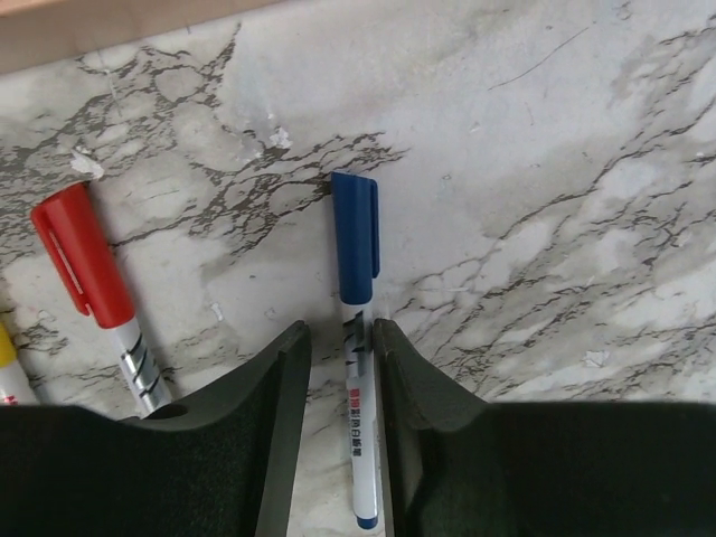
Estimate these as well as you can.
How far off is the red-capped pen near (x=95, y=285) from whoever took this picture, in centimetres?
12.5
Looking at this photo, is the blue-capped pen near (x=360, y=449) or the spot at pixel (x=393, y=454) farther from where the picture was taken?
blue-capped pen near (x=360, y=449)
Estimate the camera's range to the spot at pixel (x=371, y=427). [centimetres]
16.4
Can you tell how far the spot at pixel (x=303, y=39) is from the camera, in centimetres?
12.2
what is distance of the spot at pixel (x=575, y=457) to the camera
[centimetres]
3.2
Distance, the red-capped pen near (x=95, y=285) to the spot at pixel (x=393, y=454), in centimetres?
9.9
